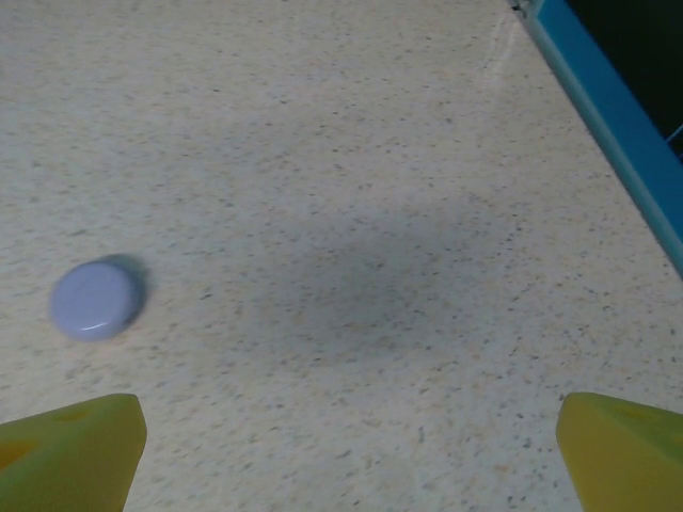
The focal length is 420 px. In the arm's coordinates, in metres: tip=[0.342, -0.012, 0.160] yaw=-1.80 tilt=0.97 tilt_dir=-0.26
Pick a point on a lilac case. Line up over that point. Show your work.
Lilac case: at (95, 300)
Where the gripper would land: (336, 460)
Offset right in the picture ≈ -0.139 m
Offset up in the picture ≈ 0.081 m
Picture right, in the arm's axes = (cos(yaw), sin(yaw)) = (cos(-1.80), sin(-1.80)) = (-0.227, -0.974)
Picture up, in the arm's axes = (-sin(yaw), cos(yaw)) = (0.974, -0.227)
Move = offset right * picture right + offset up * picture up = -0.139 * (-0.227, -0.974) + 0.081 * (0.974, -0.227) = (0.110, 0.117) m
Target = tip + move = (0.342, -0.012) + (0.110, 0.117) = (0.452, 0.105) m
Length of the move = sqrt(0.110^2 + 0.117^2) = 0.161 m
Lined up before moving (within 0.02 m)? 0.161 >= 0.02, so no
